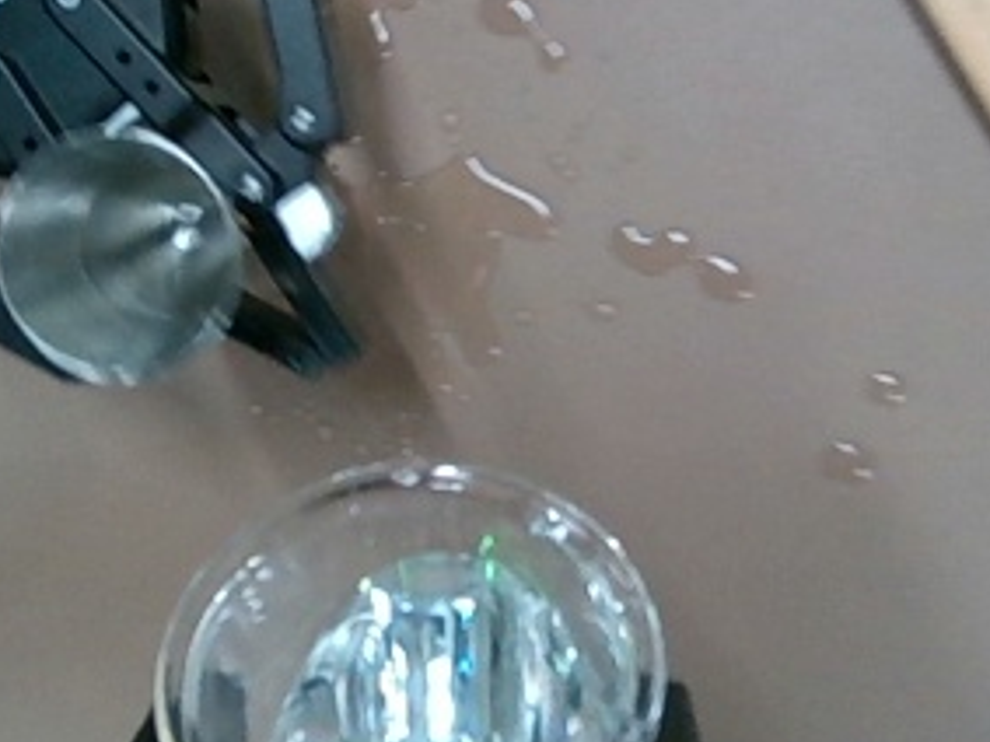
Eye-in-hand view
How far should the jaws open to grab the shiny conical steel cup, in m?

approx. 0.043 m

